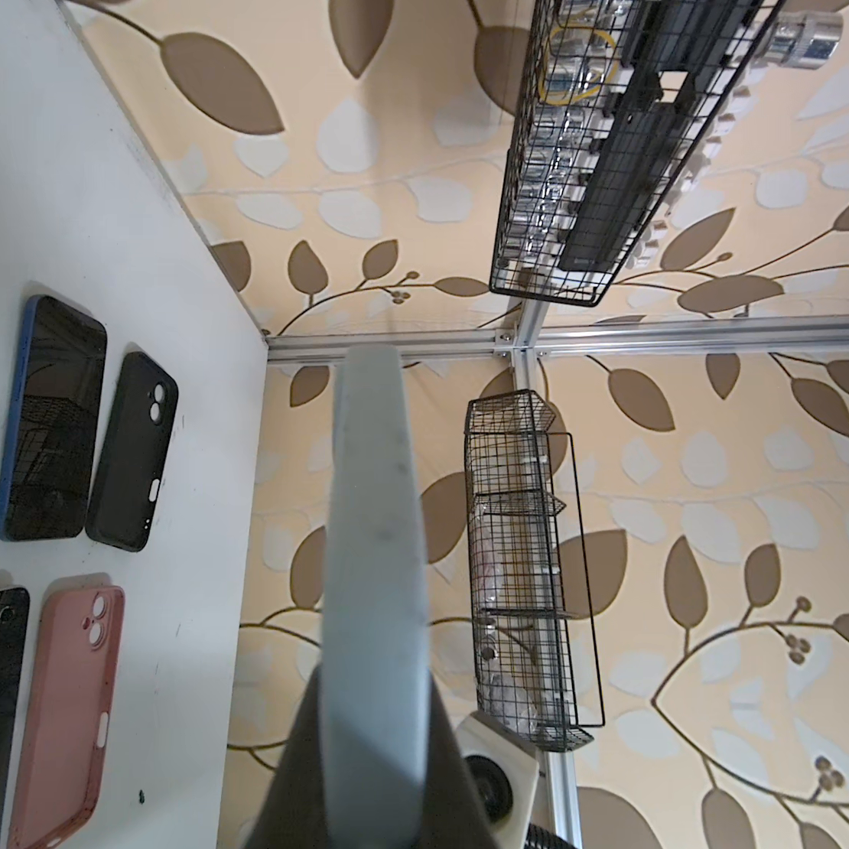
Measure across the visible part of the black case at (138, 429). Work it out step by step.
True size ≈ 15.3 cm
Endpoints: (113, 545), (154, 362)
Size in pixels = √((154 − 113)² + (545 − 362)²) = 188 px
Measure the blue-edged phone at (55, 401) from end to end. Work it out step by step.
True size ≈ 14.8 cm
Endpoints: (37, 539), (68, 306)
Size in pixels = √((68 − 37)² + (539 − 306)²) = 235 px
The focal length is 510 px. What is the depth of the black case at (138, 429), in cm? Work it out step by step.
Depth = focal length × true size / size in pixels = 510 × 15.3 / 188 = 41.5 cm
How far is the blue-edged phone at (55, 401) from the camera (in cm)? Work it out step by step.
Depth = focal length × true size / size in pixels = 510 × 14.8 / 235 = 32.1 cm
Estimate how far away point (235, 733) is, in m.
0.686
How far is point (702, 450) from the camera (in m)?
0.749
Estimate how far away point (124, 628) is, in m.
0.425
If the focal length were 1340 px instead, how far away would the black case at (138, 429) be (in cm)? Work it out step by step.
Depth = focal length × true size / size in pixels = 1340 × 15.3 / 188 = 109.1 cm
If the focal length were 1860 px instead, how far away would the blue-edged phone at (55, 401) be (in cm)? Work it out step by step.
Depth = focal length × true size / size in pixels = 1860 × 14.8 / 235 = 117.1 cm
